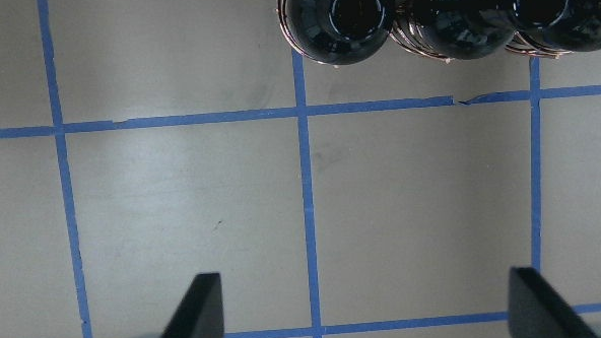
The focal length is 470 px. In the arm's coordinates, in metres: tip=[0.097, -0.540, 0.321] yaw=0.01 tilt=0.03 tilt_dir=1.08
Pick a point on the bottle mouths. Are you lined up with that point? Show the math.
Bottle mouths: pixel (335, 15)
Where the gripper would land: (336, 142)
Error right in the picture ≈ -0.006 m
Error up in the picture ≈ 0.097 m
Picture right, in the arm's axes = (cos(yaw), sin(yaw)) = (cos(0.01), sin(0.01)) = (1.000, 0.010)
Picture up, in the arm's axes = (-sin(yaw), cos(yaw)) = (-0.010, 1.000)
Move = error right * picture right + error up * picture up = -0.006 * (1.000, 0.010) + 0.097 * (-0.010, 1.000) = (-0.007, 0.097) m
Goal = tip + move = (0.097, -0.540) + (-0.007, 0.097) = (0.090, -0.443) m
Length of the move = sqrt((-0.007)^2 + 0.097^2) = 0.097 m
Lined up (within 0.02 m)? 0.097 >= 0.02, so no
